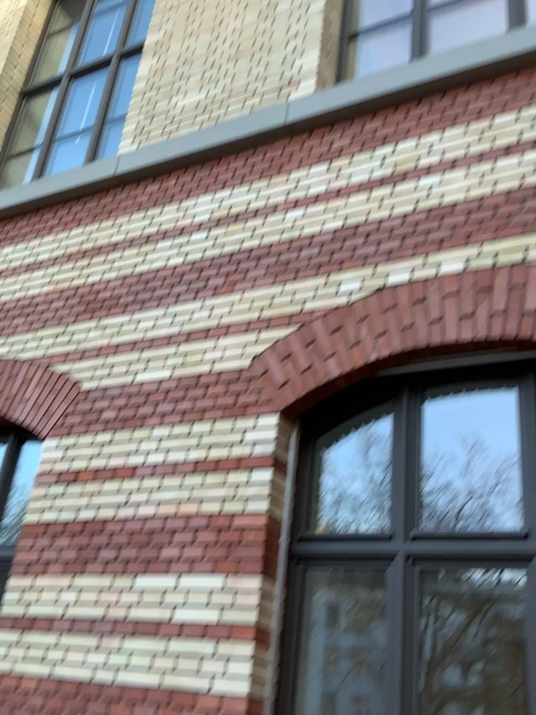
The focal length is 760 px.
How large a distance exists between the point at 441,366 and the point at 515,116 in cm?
136

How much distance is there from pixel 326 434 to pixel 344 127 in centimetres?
177

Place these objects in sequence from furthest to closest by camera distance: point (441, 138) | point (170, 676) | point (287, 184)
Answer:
point (287, 184) → point (441, 138) → point (170, 676)

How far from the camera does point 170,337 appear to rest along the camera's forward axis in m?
4.29

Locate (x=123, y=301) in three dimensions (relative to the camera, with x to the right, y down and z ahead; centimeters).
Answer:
(-89, -34, 464)

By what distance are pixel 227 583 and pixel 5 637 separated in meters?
1.30

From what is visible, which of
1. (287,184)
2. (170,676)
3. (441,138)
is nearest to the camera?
(170,676)

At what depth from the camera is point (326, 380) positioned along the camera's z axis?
366 cm

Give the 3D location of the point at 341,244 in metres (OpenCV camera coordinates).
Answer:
(0.38, -0.59, 3.96)

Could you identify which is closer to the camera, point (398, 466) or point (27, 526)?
point (398, 466)

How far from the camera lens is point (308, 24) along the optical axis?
469 centimetres

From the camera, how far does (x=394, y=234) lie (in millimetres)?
3825

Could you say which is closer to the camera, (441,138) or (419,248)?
(419,248)

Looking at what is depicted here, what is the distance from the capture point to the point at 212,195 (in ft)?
15.3

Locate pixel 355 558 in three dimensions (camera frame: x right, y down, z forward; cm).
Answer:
(39, 91, 340)

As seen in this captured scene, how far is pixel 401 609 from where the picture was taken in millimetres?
3173

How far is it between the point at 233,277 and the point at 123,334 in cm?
77

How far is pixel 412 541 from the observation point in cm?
327

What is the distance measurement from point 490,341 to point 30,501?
2.56 meters

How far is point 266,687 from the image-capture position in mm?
3154

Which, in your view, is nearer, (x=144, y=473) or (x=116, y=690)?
(x=116, y=690)

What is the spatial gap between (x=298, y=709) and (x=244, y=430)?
128cm

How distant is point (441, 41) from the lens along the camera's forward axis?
15.2 ft
